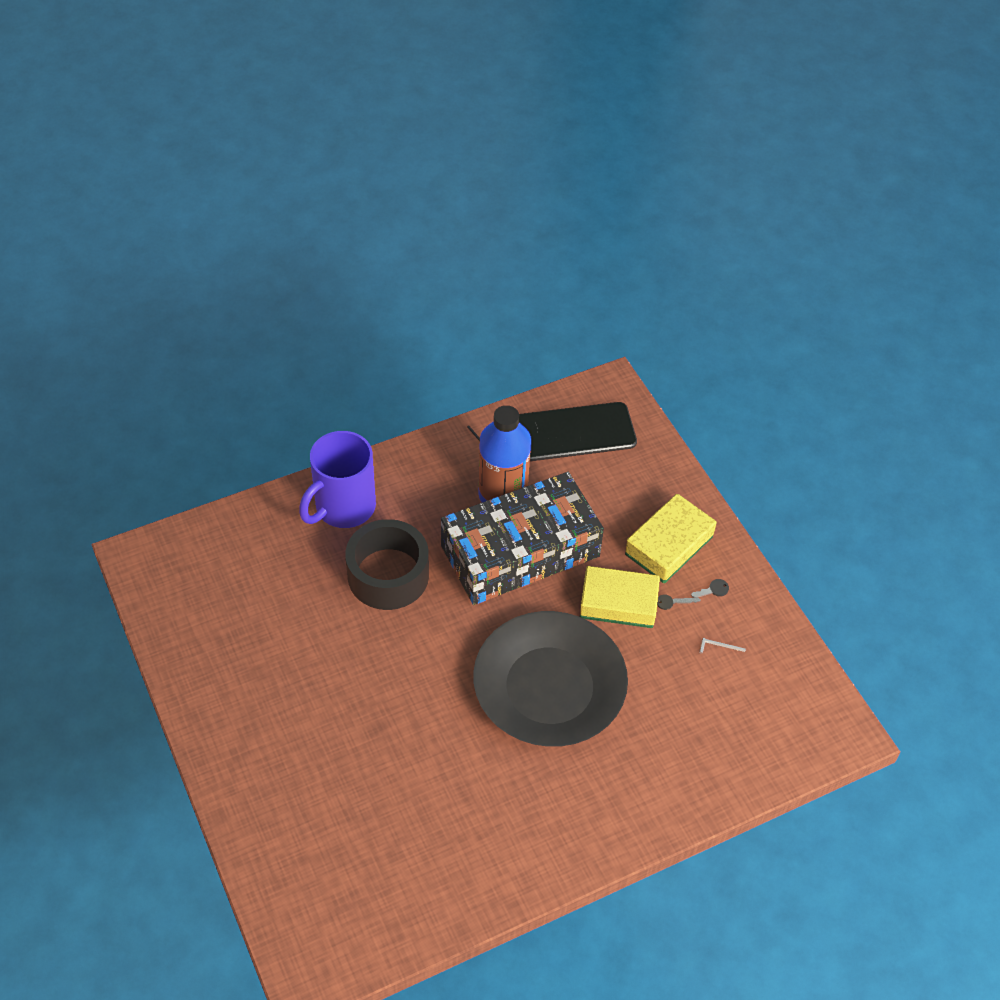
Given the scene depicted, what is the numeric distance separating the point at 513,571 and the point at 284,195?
5.713ft

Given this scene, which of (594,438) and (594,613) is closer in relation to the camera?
(594,613)

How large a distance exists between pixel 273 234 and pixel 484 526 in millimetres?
1602

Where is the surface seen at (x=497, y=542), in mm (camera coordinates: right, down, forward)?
(-3, 50, 1763)

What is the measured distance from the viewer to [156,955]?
226.8 cm

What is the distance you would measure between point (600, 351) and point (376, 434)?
492 mm

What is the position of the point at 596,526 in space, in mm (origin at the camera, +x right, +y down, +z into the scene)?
(115, 31, 1780)

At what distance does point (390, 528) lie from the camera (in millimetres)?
1792

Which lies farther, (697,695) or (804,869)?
(804,869)

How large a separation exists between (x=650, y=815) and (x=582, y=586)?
30.2 cm

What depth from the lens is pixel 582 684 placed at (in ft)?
5.64

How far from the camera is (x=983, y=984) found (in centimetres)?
227.4

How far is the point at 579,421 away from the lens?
1.94 m

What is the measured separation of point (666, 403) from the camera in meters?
2.94

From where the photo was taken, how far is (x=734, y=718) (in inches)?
67.05

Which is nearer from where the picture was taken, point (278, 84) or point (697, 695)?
point (697, 695)

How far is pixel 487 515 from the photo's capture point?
5.858 ft

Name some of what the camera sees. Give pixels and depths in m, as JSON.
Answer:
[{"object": "sponge", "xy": [670, 538], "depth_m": 1.807}, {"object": "mug", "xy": [340, 494], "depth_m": 1.789}]
